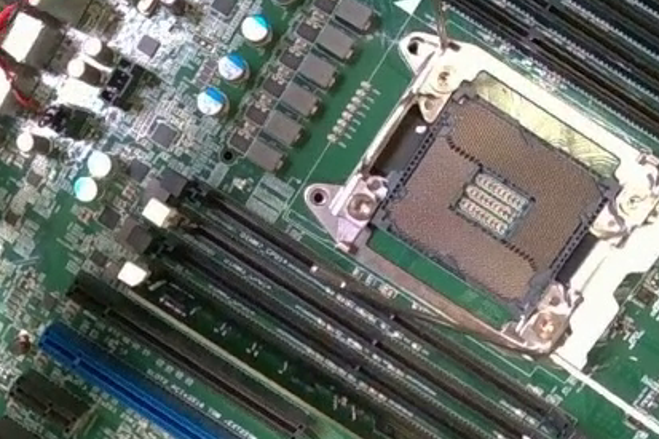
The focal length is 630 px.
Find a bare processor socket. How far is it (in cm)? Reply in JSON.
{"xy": [498, 201], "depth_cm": 20.1}
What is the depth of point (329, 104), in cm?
20.3
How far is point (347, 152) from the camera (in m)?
0.20
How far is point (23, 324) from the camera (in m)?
0.22
